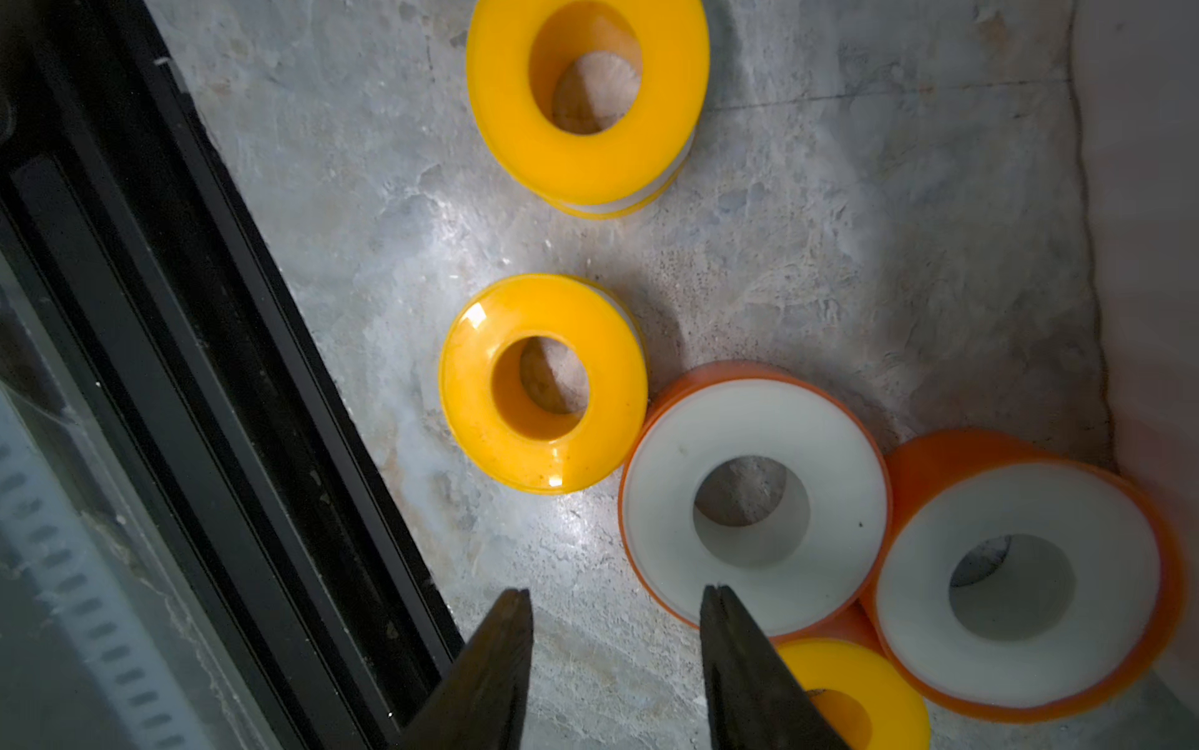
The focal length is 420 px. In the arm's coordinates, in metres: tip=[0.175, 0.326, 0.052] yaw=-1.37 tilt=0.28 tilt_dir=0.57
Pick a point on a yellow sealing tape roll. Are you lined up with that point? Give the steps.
Yellow sealing tape roll: pixel (601, 175)
Spot straight below the gripper: (617, 549)
Gap right in the picture: about -0.006 m
Gap up in the picture: about 0.091 m
Picture right, in the arm's axes = (cos(yaw), sin(yaw)) = (cos(-1.37), sin(-1.37)) = (0.199, -0.980)
Picture up, in the arm's axes = (-sin(yaw), cos(yaw)) = (0.980, 0.199)
Move = gap right * picture right + gap up * picture up = -0.006 * (0.199, -0.980) + 0.091 * (0.980, 0.199) = (0.088, 0.024) m
New position = tip + move = (0.175, 0.326) + (0.088, 0.024) = (0.263, 0.350) m
Distance to move = sqrt(0.088^2 + 0.024^2) = 0.091 m
Lined up (within 0.02 m)? 0.091 >= 0.02, so no
